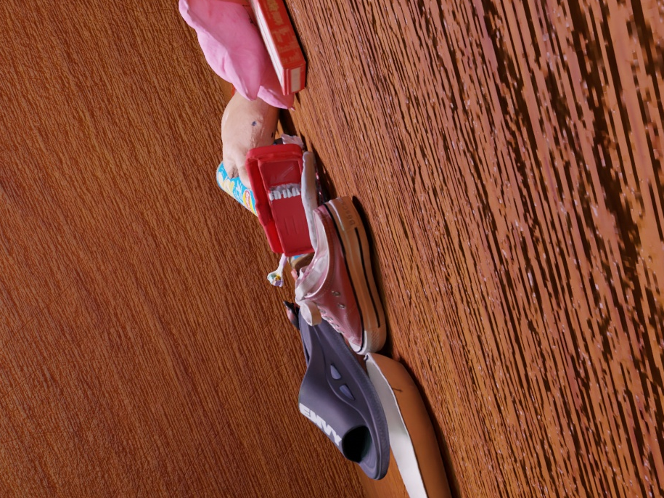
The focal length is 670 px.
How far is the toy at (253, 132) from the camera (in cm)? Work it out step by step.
Opposite edges: (267, 103), (228, 176)
Real span parallel to the image plane ≈ 12.1 cm
Apparent span = √((267 - 228)² + (176 - 103)²) = 83 px
Depth = focal length × real span / apparent span = 670 × 12.1 / 83 = 97.7 cm
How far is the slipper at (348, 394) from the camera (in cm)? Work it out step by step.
Opposite edges: (296, 325), (388, 465)
Real span parallel to the image plane ≈ 20.8 cm
Apparent span = √((388 - 296)² + (465 - 325)²) = 168 px
Depth = focal length × real span / apparent span = 670 × 20.8 / 168 = 83.0 cm
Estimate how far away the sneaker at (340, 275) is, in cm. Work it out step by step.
Opposite edges: (328, 200), (363, 354)
Real span parallel to the image plane ≈ 17.5 cm
Apparent span = √((363 - 328)² + (354 - 200)²) = 158 px
Depth = focal length × real span / apparent span = 670 × 17.5 / 158 = 74.2 cm
